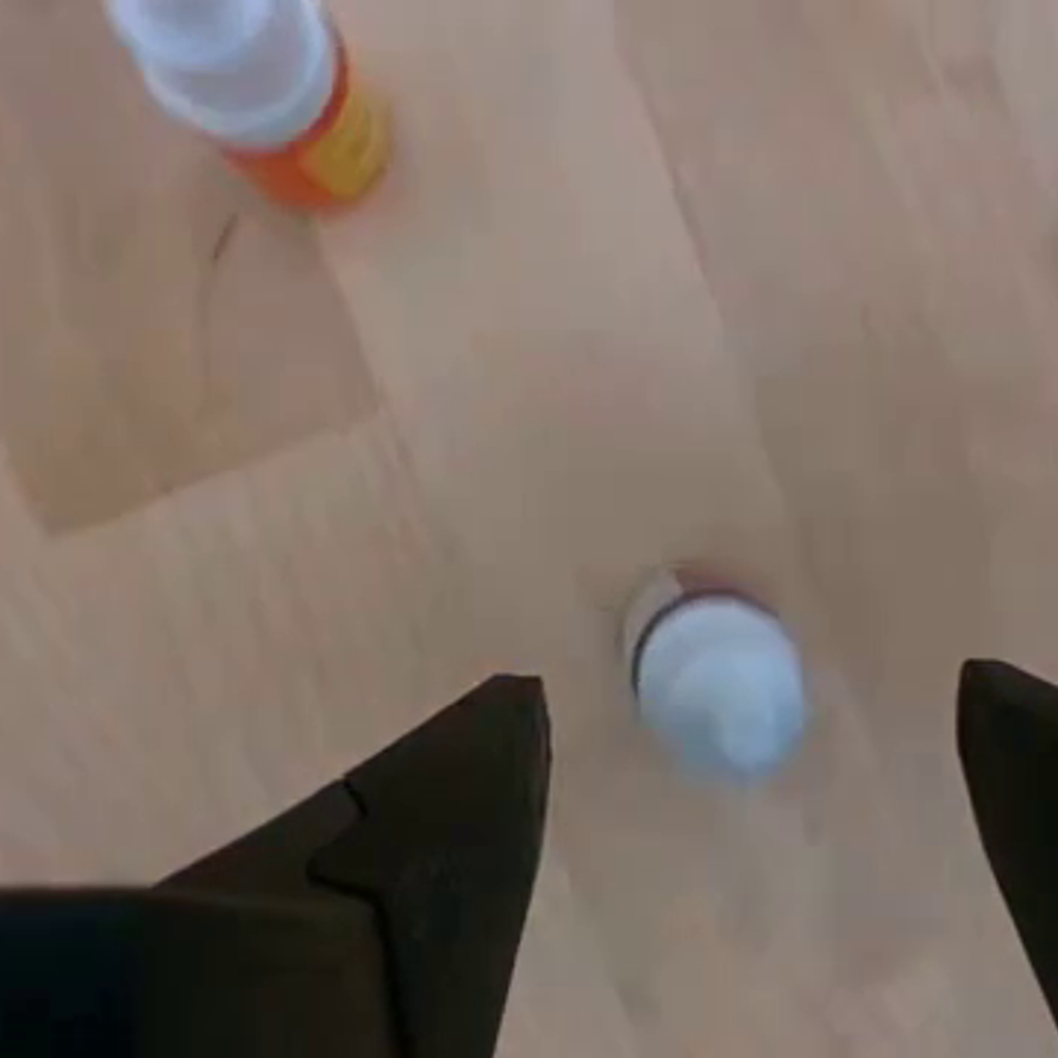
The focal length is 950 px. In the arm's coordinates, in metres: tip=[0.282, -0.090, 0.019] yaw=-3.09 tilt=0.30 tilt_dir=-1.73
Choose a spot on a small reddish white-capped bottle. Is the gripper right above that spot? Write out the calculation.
Small reddish white-capped bottle: pixel (715, 683)
Spot straight below the gripper: (758, 694)
Gap right in the image ~ -0.007 m
Gap up in the image ~ 0.004 m
Image right, in the arm's axes = (cos(yaw), sin(yaw)) = (cos(-3.09), sin(-3.09)) = (-0.999, -0.052)
Image up, in the arm's axes = (-sin(yaw), cos(yaw)) = (0.052, -0.999)
Move = gap right * image right + gap up * image up = -0.007 * (-0.999, -0.052) + 0.004 * (0.052, -0.999) = (0.007, -0.004) m
New position = tip + move = (0.282, -0.090) + (0.007, -0.004) = (0.289, -0.094) m
Distance to move = sqrt(0.007**2 + (-0.004)**2) = 0.008 m
Lined up (within 0.02 m)? 0.008 < 0.02, so yes
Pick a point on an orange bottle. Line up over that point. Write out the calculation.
Orange bottle: pixel (254, 98)
Spot straight below the gripper: (758, 694)
Gap right in the image ~ -0.050 m
Gap up in the image ~ 0.061 m
Image right, in the arm's axes = (cos(yaw), sin(yaw)) = (cos(-3.09), sin(-3.09)) = (-0.999, -0.052)
Image up, in the arm's axes = (-sin(yaw), cos(yaw)) = (0.052, -0.999)
Move = gap right * image right + gap up * image up = -0.050 * (-0.999, -0.052) + 0.061 * (0.052, -0.999) = (0.053, -0.058) m
New position = tip + move = (0.282, -0.090) + (0.053, -0.058) = (0.335, -0.148) m
Distance to move = sqrt(0.053**2 + (-0.058)**2) = 0.079 m
Already lined up (within 0.02 m)? 0.079 >= 0.02, so no
